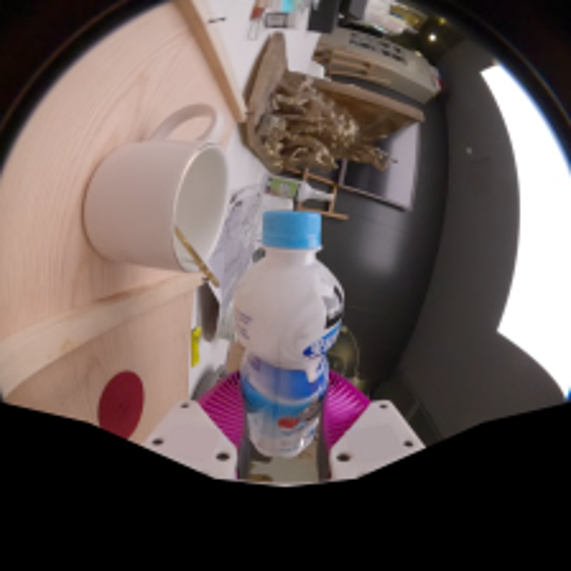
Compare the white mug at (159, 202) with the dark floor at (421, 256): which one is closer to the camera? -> white mug
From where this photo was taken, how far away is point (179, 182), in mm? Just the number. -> 86
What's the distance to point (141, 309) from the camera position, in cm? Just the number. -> 16.9
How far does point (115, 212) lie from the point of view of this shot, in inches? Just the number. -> 3.5
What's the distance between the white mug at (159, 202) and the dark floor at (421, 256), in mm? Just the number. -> 2873
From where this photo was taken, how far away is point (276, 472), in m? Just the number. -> 2.628
